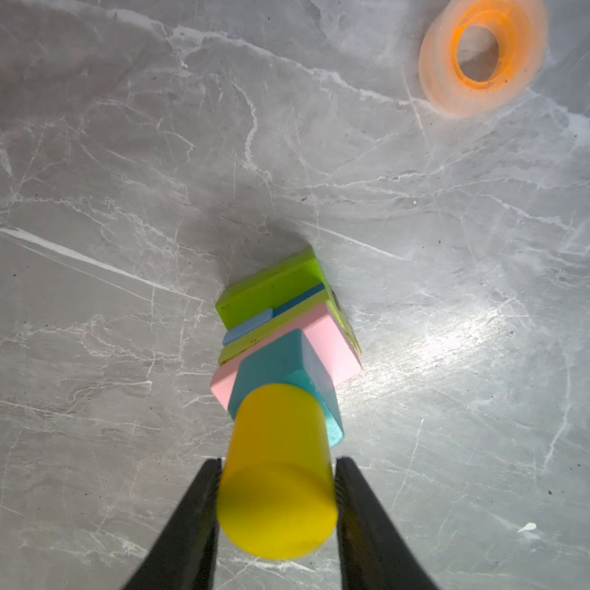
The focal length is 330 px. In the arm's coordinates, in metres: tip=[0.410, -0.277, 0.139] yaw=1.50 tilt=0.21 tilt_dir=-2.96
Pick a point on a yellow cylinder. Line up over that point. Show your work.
Yellow cylinder: pixel (276, 505)
Going straight down, the gripper lands at: (276, 480)
Error right in the picture ≈ 0.001 m
Error up in the picture ≈ 0.006 m (measured in the arm's xy plane; from this camera angle, the point appears below the landing spot)
Picture right, in the arm's axes = (cos(yaw), sin(yaw)) = (cos(1.50), sin(1.50)) = (0.071, 0.997)
Picture up, in the arm's axes = (-sin(yaw), cos(yaw)) = (-0.997, 0.071)
Move = error right * picture right + error up * picture up = 0.001 * (0.071, 0.997) + 0.006 * (-0.997, 0.071) = (-0.006, 0.001) m
Target = tip + move = (0.410, -0.277) + (-0.006, 0.001) = (0.404, -0.276) m
Length of the move = sqrt((-0.006)^2 + 0.001^2) = 0.006 m
Lined up before moving (within 0.02 m)? 0.006 < 0.02, so yes
